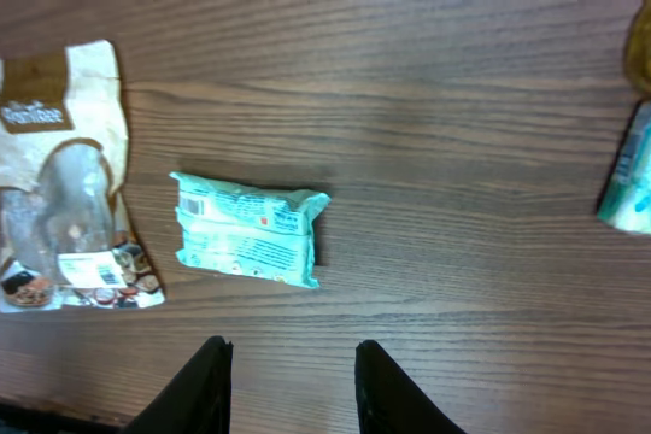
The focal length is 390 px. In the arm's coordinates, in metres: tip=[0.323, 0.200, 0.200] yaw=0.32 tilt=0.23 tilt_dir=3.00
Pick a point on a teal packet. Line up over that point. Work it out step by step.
Teal packet: at (248, 229)
Spot straight below the gripper: (362, 174)
Offset right in the picture ≈ -0.081 m
Offset up in the picture ≈ -0.042 m
Picture right, in the arm's axes = (cos(yaw), sin(yaw)) = (cos(0.32), sin(0.32)) = (0.949, 0.315)
Picture up, in the arm's axes = (-sin(yaw), cos(yaw)) = (-0.315, 0.949)
Move = offset right × picture right + offset up × picture up = -0.081 × (0.949, 0.315) + (-0.042) × (-0.315, 0.949) = (-0.064, -0.065) m
Target = tip + move = (0.323, 0.200) + (-0.064, -0.065) = (0.259, 0.135) m
Length of the move = √((-0.064)² + (-0.065)²) = 0.091 m
Lined up already (within 0.02 m)? 0.091 ≥ 0.02, so no
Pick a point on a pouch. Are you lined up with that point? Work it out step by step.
Pouch: at (56, 181)
Spot straight below the gripper: (362, 174)
Offset right in the picture ≈ -0.254 m
Offset up in the picture ≈ -0.016 m
Picture right, in the arm's axes = (cos(yaw), sin(yaw)) = (cos(0.32), sin(0.32)) = (0.949, 0.315)
Picture up, in the arm's axes = (-sin(yaw), cos(yaw)) = (-0.315, 0.949)
Move = offset right × picture right + offset up × picture up = -0.254 × (0.949, 0.315) + (-0.016) × (-0.315, 0.949) = (-0.236, -0.095) m
Target = tip + move = (0.323, 0.200) + (-0.236, -0.095) = (0.087, 0.105) m
Length of the move = √((-0.236)² + (-0.095)²) = 0.254 m
Lined up (within 0.02 m)? 0.254 ≥ 0.02, so no
